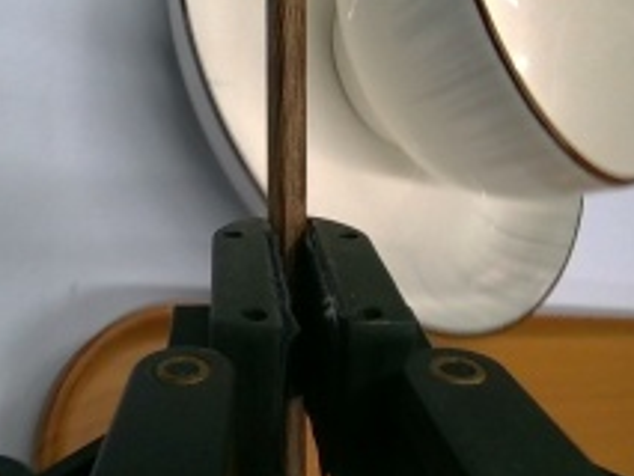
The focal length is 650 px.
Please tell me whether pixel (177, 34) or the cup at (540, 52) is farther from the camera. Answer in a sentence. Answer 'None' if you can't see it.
For pixel (177, 34) versus the cup at (540, 52), the deeper object is the cup at (540, 52).
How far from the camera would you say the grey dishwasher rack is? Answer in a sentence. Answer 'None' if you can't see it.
None
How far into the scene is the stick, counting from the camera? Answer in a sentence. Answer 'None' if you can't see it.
The scene depth at the stick is 10.7 cm.
